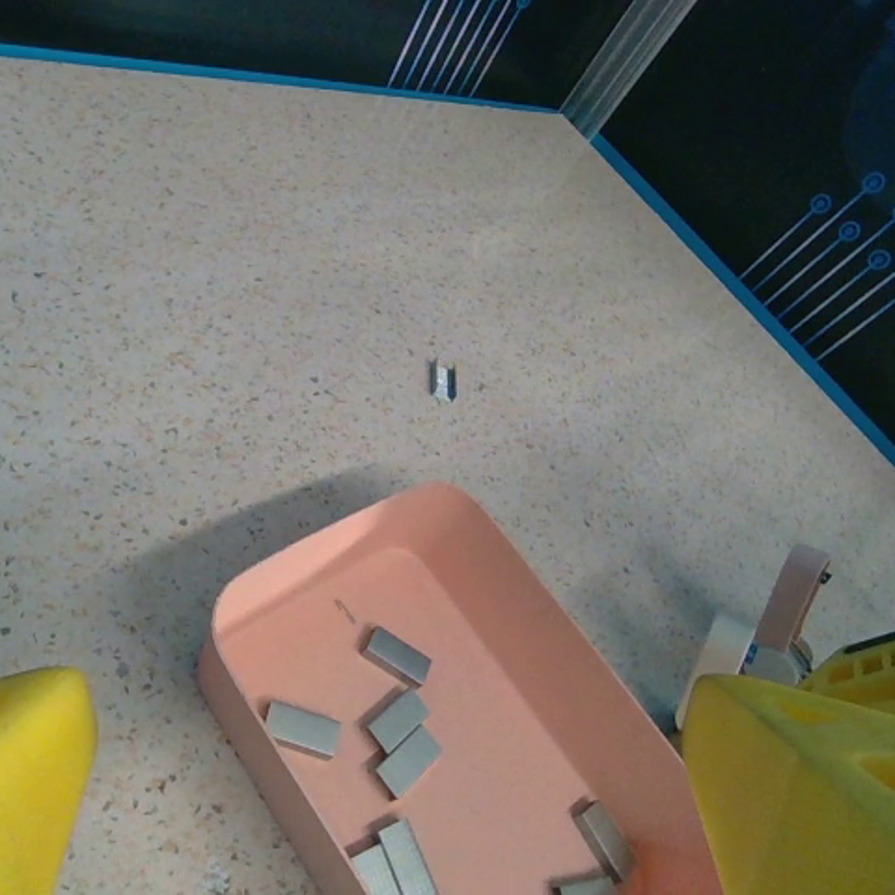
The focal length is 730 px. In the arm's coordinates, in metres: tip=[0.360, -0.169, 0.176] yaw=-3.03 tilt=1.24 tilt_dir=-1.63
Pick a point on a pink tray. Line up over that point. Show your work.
Pink tray: pixel (342, 580)
Spot straight below the gripper: below the image
Gap right in the image ≈ 0.057 m
Gap up in the image ≈ 0.122 m
Image right, in the arm's axes = (cos(yaw), sin(yaw)) = (cos(-3.03), sin(-3.03)) = (-0.994, -0.111)
Image up, in the arm's axes = (-sin(yaw), cos(yaw)) = (0.111, -0.994)
Move = gap right × image right + gap up × image up = 0.057 × (-0.994, -0.111) + 0.122 × (0.111, -0.994) = (-0.043, -0.128) m
New position = tip + move = (0.360, -0.169) + (-0.043, -0.128) = (0.317, -0.297) m
Distance to move = √((-0.043)² + (-0.128)²) = 0.135 m
Lined up already (within 0.02 m)? 0.135 ≥ 0.02, so no
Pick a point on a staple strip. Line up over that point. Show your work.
Staple strip: pixel (442, 383)
Spot straight below the gripper: below the image
Gap right in the image ≈ 0.109 m
Gap up in the image ≈ 0.261 m
Image right, in the arm's axes = (cos(yaw), sin(yaw)) = (cos(-3.03), sin(-3.03)) = (-0.994, -0.111)
Image up, in the arm's axes = (-sin(yaw), cos(yaw)) = (0.111, -0.994)
Move = gap right × image right + gap up × image up = 0.109 × (-0.994, -0.111) + 0.261 × (0.111, -0.994) = (-0.079, -0.272) m
New position = tip + move = (0.360, -0.169) + (-0.079, -0.272) = (0.281, -0.441) m
Distance to move = √((-0.079)² + (-0.272)²) = 0.283 m
Lined up already (within 0.02 m)? 0.283 ≥ 0.02, so no
